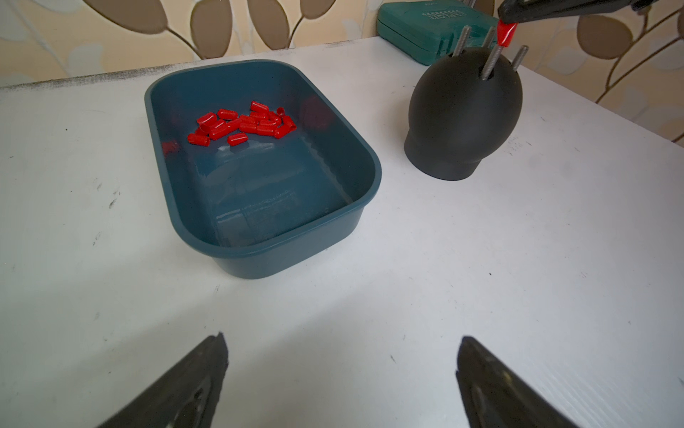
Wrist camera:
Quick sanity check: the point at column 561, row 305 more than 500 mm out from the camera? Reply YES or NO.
NO
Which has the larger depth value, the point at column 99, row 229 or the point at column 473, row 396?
The point at column 99, row 229
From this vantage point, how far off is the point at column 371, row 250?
233 mm
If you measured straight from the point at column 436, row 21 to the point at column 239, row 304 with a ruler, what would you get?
611 mm
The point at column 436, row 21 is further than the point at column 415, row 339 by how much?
310 mm
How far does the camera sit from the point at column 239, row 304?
193 mm
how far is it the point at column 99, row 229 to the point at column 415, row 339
295 mm
